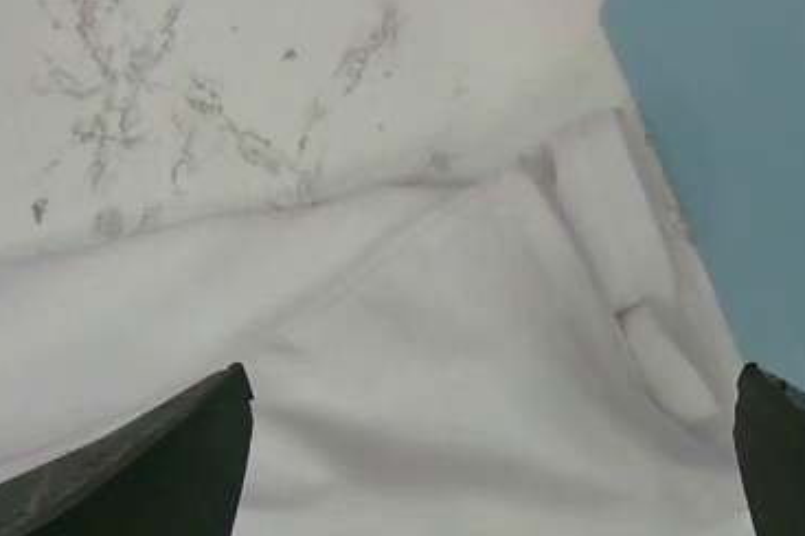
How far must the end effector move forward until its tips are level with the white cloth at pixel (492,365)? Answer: Still 8.7 centimetres.
